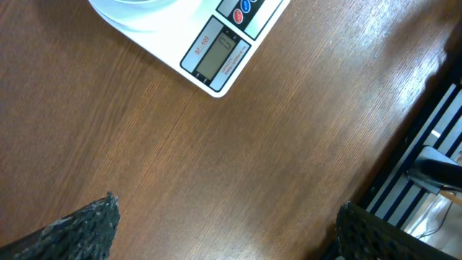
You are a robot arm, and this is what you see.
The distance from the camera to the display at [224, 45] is 26.9 cm.
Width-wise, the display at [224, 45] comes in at 2.0 cm.
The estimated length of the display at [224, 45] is 5.2 cm.
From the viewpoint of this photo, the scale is 26.3 cm away.
